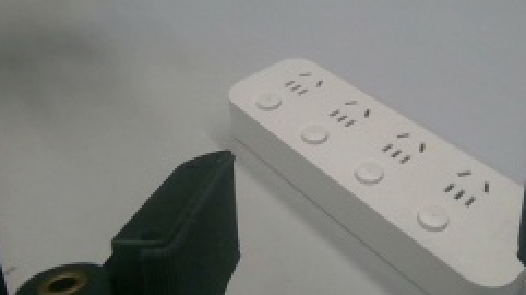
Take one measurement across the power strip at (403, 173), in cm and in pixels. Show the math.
Actual size: about 7.1 cm
Edge pixels: (356, 234), (433, 136)
Size in pixels = sqrt((433 - 356)^2 + (234 - 136)^2) = 125 px
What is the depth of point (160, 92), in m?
0.35
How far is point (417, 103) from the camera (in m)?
0.35
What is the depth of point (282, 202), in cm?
27.6
